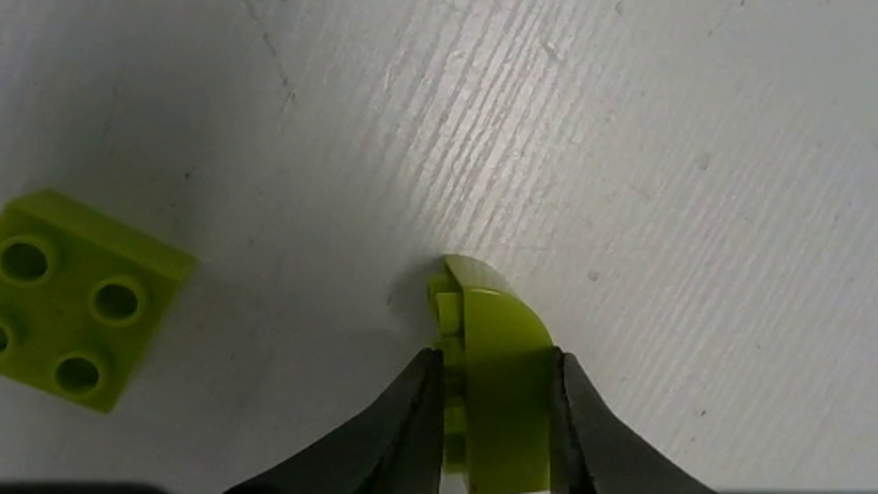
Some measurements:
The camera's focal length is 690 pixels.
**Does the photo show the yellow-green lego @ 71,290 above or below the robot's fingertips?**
above

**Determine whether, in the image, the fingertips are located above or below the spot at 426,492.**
above

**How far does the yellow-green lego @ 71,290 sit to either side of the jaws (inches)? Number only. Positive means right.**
-3.1

